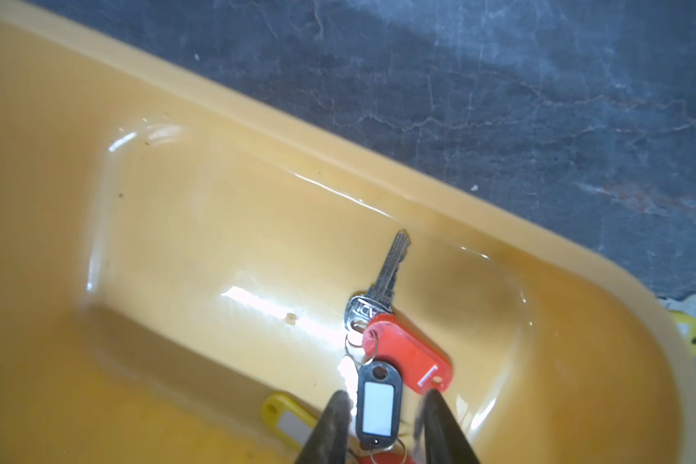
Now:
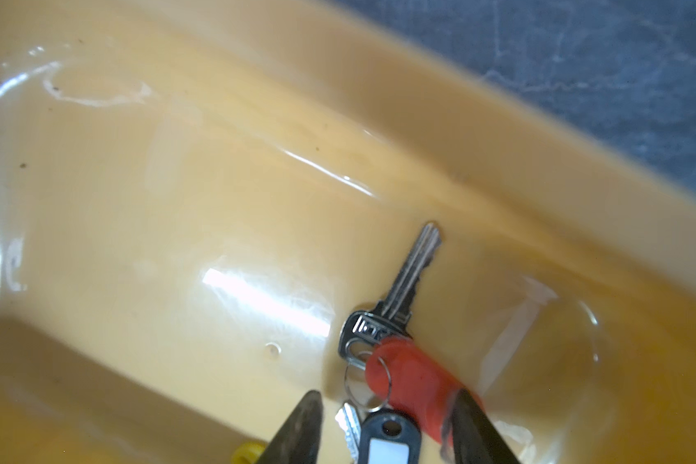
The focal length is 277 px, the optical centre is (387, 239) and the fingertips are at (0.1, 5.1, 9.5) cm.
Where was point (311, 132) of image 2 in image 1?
[315, 162]
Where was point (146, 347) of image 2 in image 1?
[200, 322]
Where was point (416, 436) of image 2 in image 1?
[398, 378]
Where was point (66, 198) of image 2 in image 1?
[149, 216]
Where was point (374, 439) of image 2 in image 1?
[367, 382]
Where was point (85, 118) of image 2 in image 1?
[164, 161]
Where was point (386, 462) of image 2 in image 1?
[377, 399]
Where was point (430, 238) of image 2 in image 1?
[402, 241]
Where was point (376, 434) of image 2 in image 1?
[369, 378]
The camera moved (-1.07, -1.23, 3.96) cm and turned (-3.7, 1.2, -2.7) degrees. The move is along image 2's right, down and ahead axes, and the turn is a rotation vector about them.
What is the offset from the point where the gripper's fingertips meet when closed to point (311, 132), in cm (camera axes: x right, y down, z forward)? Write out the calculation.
Same point in image 1: (315, 162)
Lens distortion: small
Without the rotation = (315, 162) rotated by (3.7, -1.2, 2.7) degrees = (311, 138)
Parallax in y = 138 - 132 = 6 px, too small to triangulate
Depth ≈ 8.2 cm
Right of the camera ≈ -2.2 cm
Down from the camera ≈ -3.0 cm
Offset = (right, down, depth) - fingertips = (-2.2, -3.0, 8.2) - (0.1, 5.1, 9.5) = (-2.3, -8.1, -1.3) cm
Between the fingers? no
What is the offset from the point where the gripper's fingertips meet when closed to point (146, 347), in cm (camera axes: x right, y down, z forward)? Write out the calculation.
Same point in image 1: (200, 322)
Lens distortion: small
Without the rotation = (200, 322) rotated by (3.7, -1.2, 2.7) degrees = (191, 295)
Parallax in y = 295 - 347 = -52 px
Pixels from centre = 295 - 239 = 56 px
Depth = (focal length · move down - pixels from centre · move ahead) / parallax = (277 · (-1.23) - 56 · 3.96) / (-52) = (-340.71 - 221.76) / (-52) = -562.47 / (-52) = 10.8 cm
Right of the camera ≈ -9.4 cm
Down from the camera ≈ 3.9 cm
Offset = (right, down, depth) - fingertips = (-9.4, 3.9, 10.8) - (0.1, 5.1, 9.5) = (-9.5, -1.2, 1.3) cm
Between the fingers? no
